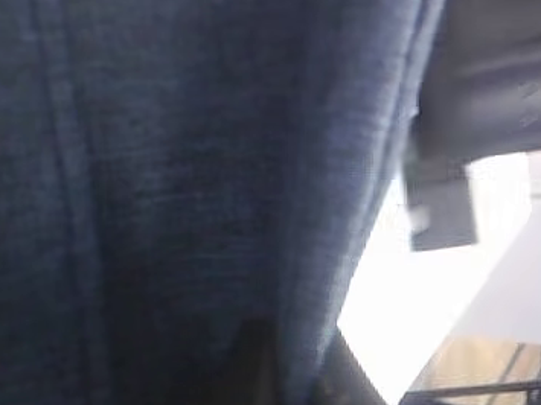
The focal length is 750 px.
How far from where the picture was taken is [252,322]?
0.379ft

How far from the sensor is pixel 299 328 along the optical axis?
10.4 centimetres

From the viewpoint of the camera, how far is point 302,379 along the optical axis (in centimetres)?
10.1

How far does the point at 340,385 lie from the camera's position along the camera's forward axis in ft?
0.31

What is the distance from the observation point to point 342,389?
95 mm
